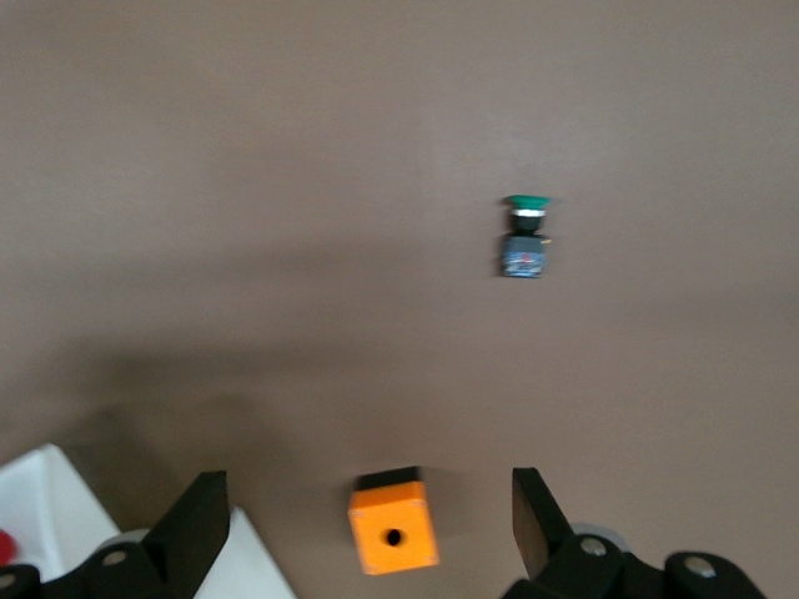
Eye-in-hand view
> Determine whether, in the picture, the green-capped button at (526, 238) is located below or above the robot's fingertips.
In the picture, the green-capped button at (526, 238) is above the robot's fingertips.
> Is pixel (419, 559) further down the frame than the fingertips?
Yes.
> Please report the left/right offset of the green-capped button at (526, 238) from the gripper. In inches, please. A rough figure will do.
Something like 5 in to the right.
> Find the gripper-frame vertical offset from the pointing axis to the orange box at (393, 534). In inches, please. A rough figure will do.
Shift 9 in down.
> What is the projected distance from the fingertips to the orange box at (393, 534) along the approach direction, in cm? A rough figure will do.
31 cm from the fingertips.
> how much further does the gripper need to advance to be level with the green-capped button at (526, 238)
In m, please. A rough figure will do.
I'd say 0.31 m.
